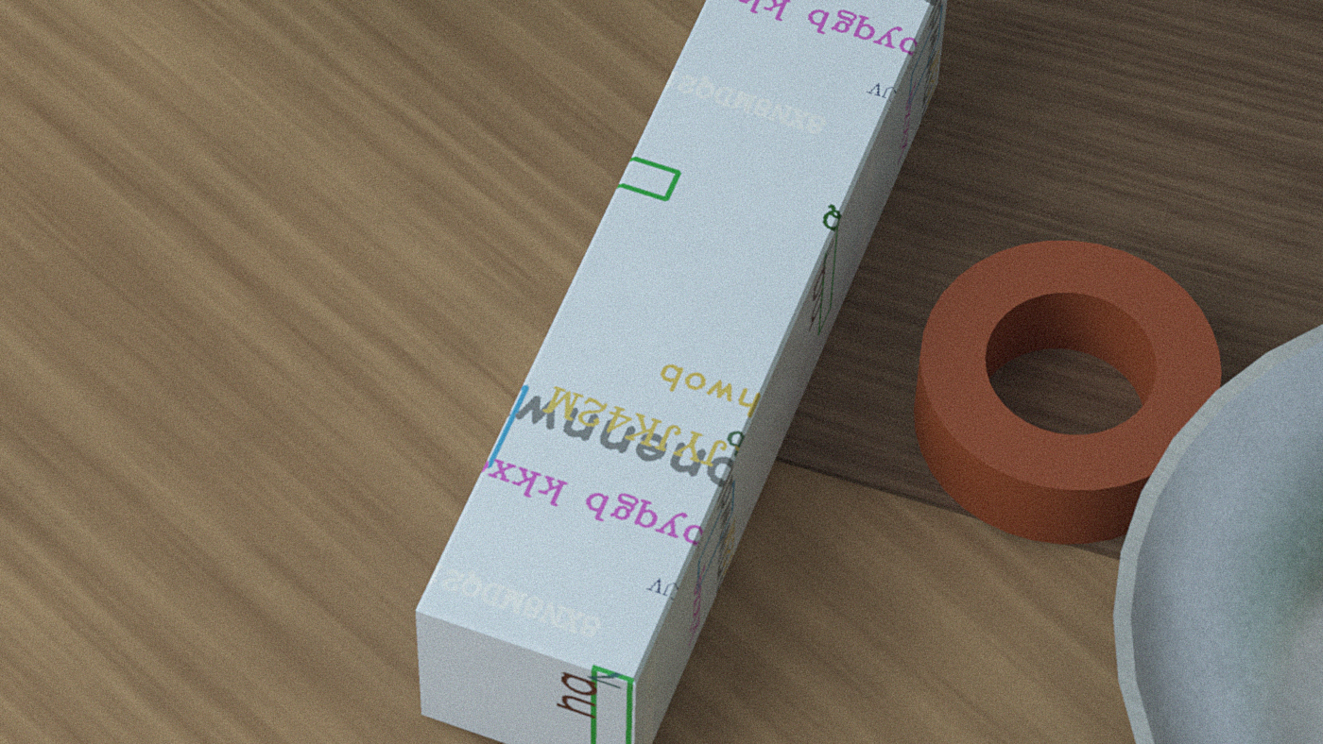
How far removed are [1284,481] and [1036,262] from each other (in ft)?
0.219

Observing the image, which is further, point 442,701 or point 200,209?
point 200,209

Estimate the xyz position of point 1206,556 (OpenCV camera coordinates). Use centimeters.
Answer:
(9.8, 3.3, 78.1)

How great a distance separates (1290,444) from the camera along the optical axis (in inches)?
31.12

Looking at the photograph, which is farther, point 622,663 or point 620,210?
point 620,210

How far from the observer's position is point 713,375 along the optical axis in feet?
2.572

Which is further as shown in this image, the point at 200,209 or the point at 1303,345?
the point at 200,209

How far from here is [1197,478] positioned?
0.776m

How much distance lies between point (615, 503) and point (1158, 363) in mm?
112

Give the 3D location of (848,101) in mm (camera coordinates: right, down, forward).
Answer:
(35, -51, 819)

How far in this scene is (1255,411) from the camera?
78.1 cm

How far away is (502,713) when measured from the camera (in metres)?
0.776

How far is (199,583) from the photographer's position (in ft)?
2.640

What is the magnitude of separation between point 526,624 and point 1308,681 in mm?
146

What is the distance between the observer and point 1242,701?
78.1 centimetres

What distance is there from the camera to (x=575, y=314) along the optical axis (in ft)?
2.594

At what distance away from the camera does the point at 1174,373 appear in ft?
2.656

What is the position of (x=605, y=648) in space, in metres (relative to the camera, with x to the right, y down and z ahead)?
(-0.010, 0.048, 0.752)

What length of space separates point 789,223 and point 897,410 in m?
0.047
